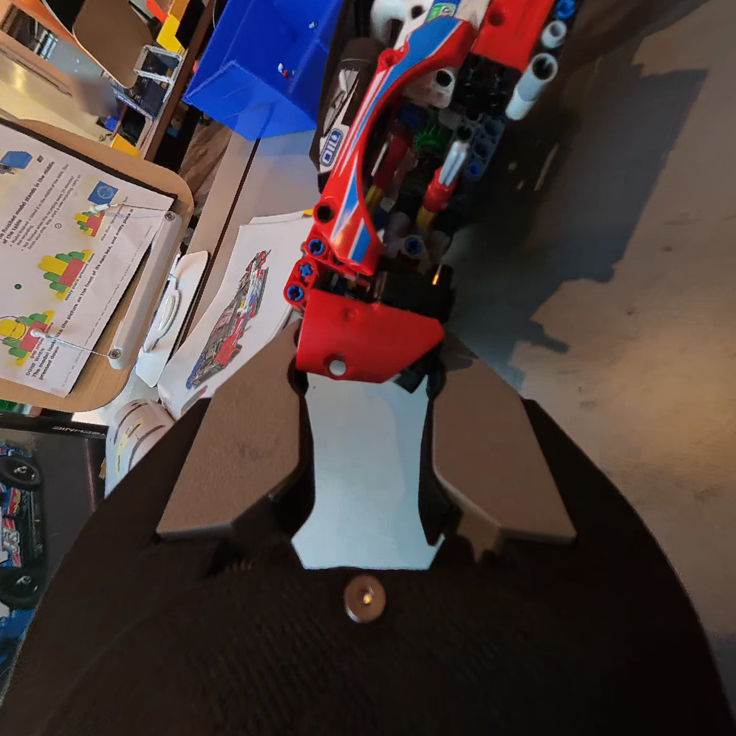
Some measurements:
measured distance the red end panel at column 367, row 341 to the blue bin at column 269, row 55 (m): 0.68
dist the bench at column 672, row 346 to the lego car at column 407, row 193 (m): 0.11
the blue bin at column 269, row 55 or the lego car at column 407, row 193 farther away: blue bin
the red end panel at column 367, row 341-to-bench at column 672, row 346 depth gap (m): 0.03
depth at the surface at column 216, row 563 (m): 0.06
